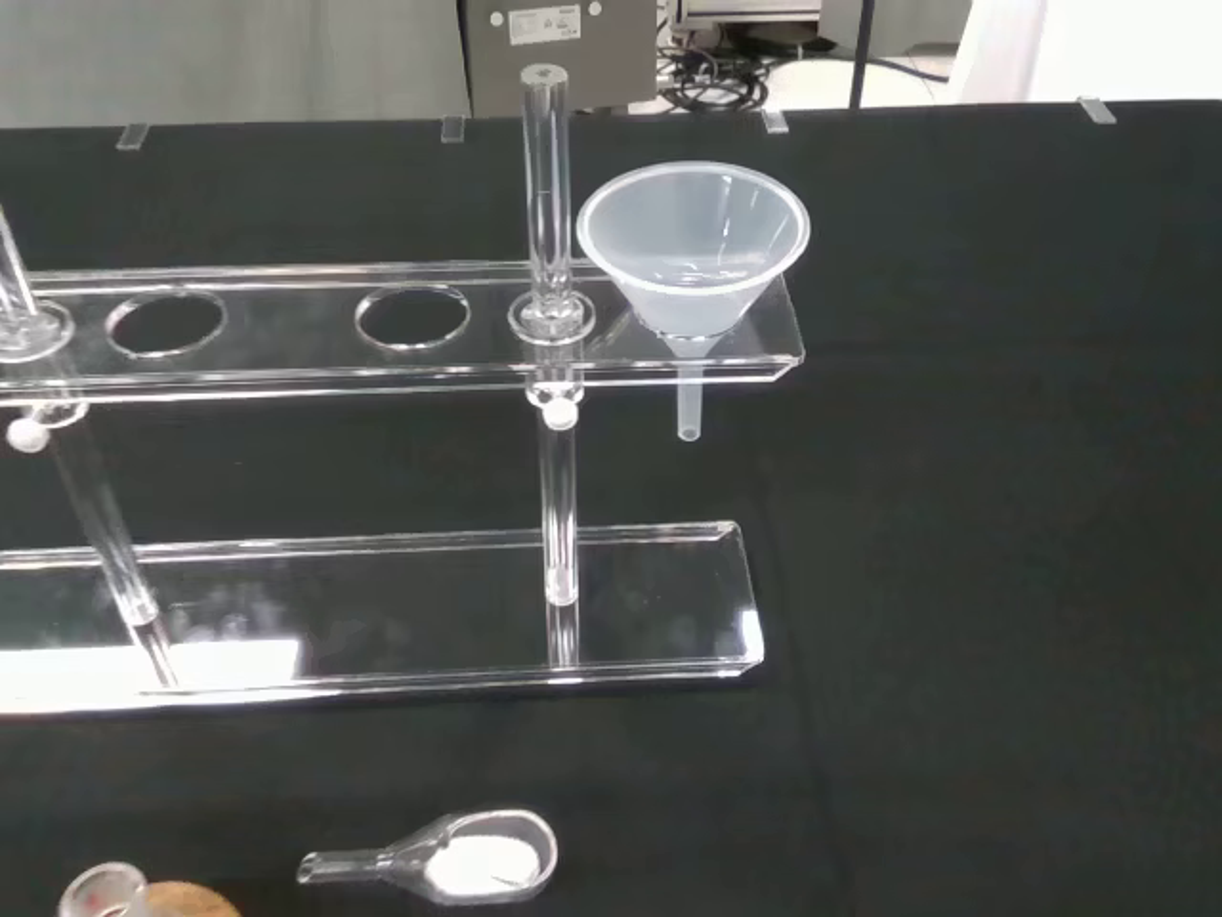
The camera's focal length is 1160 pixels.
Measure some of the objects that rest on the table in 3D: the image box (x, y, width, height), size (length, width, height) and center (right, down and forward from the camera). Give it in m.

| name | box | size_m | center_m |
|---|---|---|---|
| clear plastic scoop | [298, 810, 260, 96] | [0.106, 0.031, 0.019] | [-0.076, 0.168, 0.483] |

